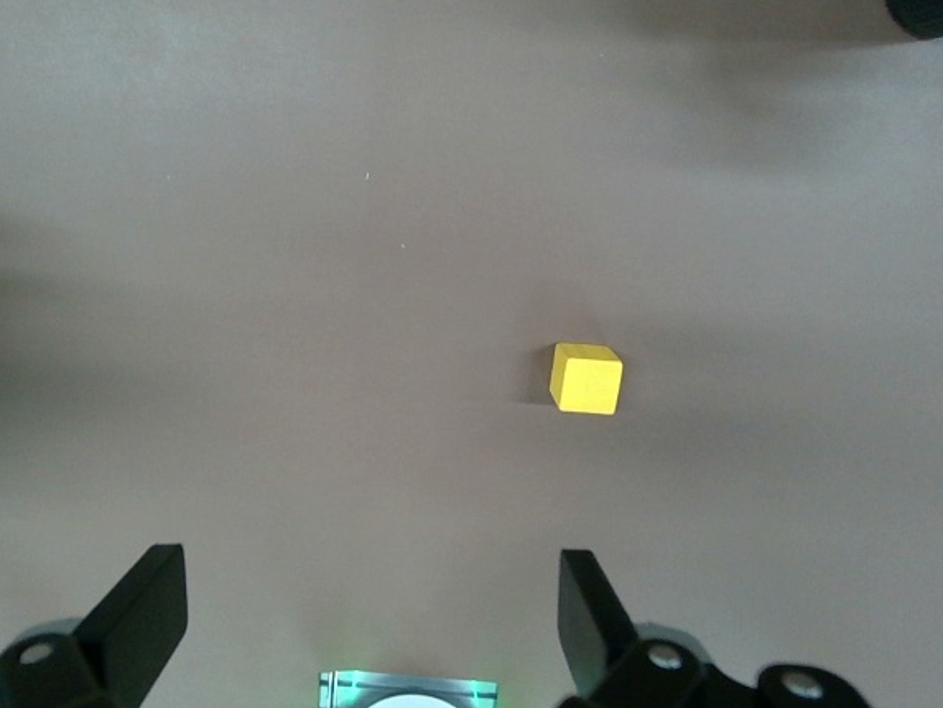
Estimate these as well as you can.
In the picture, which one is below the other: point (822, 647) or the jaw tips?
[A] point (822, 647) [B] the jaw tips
[A] point (822, 647)
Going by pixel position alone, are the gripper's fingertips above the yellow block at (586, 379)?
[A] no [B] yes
[A] no
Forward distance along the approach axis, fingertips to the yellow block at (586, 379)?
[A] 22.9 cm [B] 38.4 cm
[B] 38.4 cm
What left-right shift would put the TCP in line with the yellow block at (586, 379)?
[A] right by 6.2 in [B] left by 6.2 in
[A] right by 6.2 in
